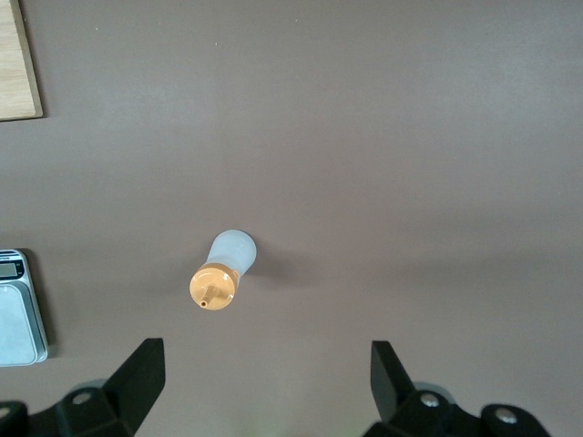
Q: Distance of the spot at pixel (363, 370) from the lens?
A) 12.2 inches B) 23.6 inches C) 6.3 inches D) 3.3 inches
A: B
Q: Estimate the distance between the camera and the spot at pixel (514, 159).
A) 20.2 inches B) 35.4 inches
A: A
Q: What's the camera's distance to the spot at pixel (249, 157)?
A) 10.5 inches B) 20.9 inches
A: B
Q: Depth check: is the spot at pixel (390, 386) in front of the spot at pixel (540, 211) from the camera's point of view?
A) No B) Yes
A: B
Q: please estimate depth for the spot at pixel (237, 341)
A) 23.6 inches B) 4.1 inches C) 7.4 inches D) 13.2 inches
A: A
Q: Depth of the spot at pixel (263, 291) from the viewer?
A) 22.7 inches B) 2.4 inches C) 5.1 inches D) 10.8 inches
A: A
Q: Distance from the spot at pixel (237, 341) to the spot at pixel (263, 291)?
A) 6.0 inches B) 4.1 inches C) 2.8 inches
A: B
